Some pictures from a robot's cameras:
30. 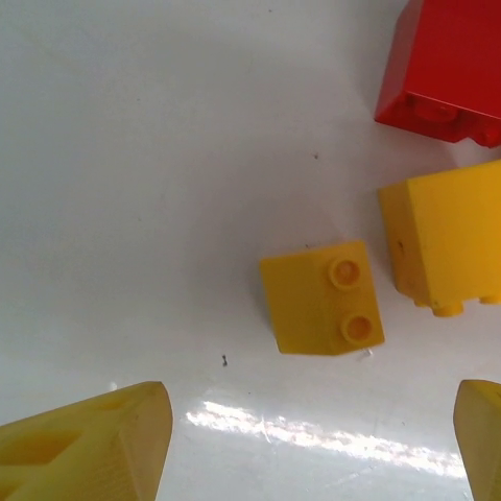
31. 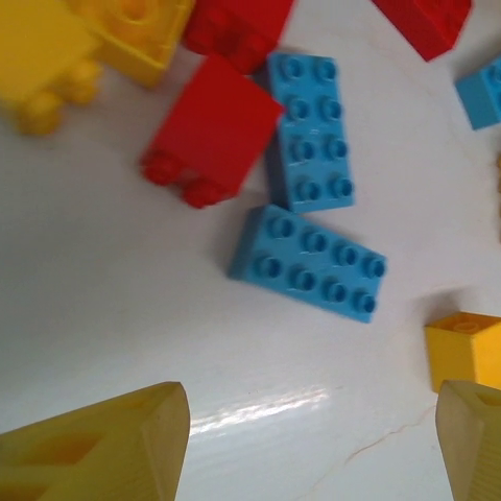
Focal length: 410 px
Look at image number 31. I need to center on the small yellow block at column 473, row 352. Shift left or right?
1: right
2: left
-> 1
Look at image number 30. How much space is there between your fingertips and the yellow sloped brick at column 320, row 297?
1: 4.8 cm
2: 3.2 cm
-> 2
